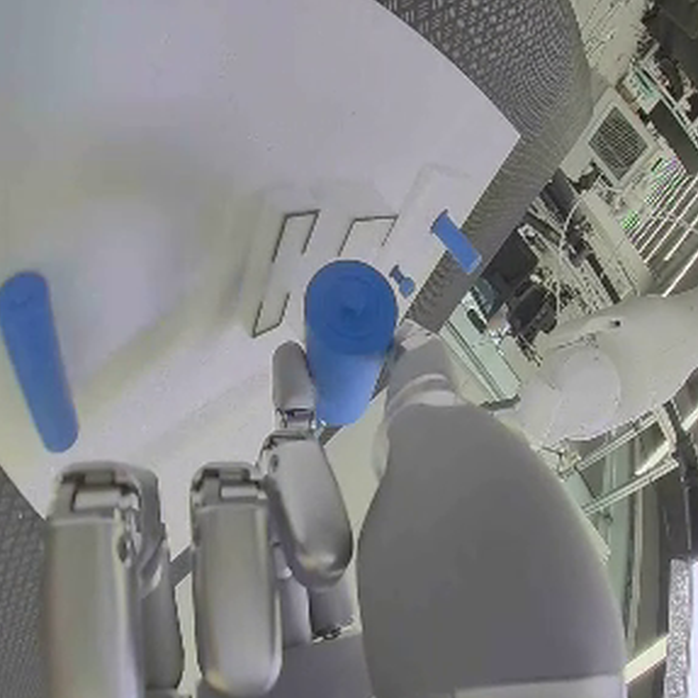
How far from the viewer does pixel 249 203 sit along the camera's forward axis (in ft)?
0.387

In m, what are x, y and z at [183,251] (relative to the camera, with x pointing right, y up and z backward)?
(-0.057, 0.029, -0.108)

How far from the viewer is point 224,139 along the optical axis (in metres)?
0.094

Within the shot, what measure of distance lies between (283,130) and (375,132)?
0.053 meters

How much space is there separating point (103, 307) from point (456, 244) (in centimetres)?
22.7

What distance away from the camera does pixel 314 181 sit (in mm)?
138

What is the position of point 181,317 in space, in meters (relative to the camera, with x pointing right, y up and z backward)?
(-0.068, 0.013, -0.126)

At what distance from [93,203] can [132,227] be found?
15 mm

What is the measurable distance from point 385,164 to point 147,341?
13.2cm

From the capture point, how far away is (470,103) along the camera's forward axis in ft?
0.599

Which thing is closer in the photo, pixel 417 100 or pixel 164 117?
pixel 164 117

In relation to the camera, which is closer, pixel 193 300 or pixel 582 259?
pixel 193 300

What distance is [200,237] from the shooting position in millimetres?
110

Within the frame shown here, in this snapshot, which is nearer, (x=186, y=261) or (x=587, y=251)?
(x=186, y=261)

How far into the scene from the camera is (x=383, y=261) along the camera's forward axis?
238 millimetres

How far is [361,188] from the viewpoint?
6.51 inches

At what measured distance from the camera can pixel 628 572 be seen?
173.0 centimetres
